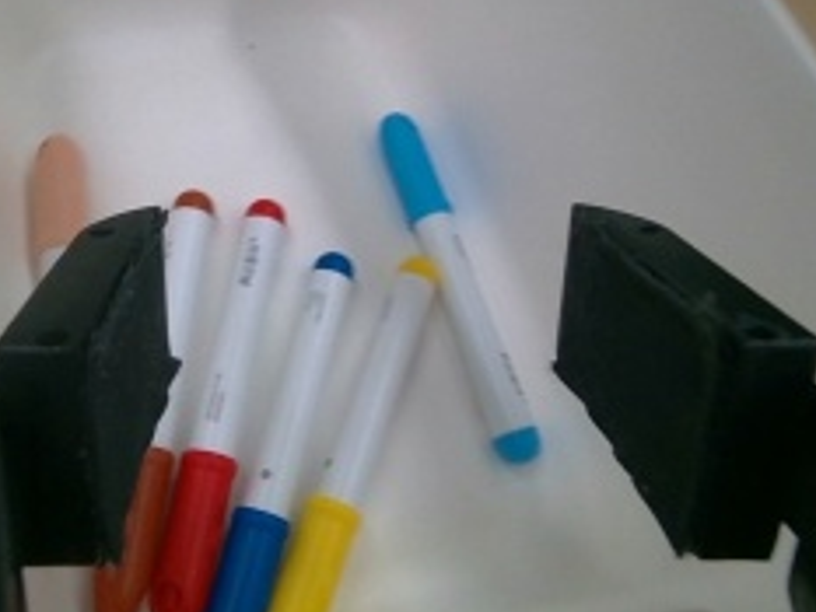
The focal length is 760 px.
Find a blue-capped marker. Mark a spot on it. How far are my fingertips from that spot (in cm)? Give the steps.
Where the fingertips would meet: at (360, 251), depth ≈ 11.2 cm
Blue-capped marker: at (418, 183), depth ≈ 27.8 cm
Forward = object depth − fingertip depth = 27.8 − 11.2 = 16.6 cm
Right of the fingertips ≈ 3.4 cm
Down from the fingertips ≈ -1.5 cm
Distance = √(forward² + right² + down²) = √(16.6² + 3.4² + (-1.5)²) = 17.0 cm
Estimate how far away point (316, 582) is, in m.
0.209
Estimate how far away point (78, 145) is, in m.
0.275
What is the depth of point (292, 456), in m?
0.230
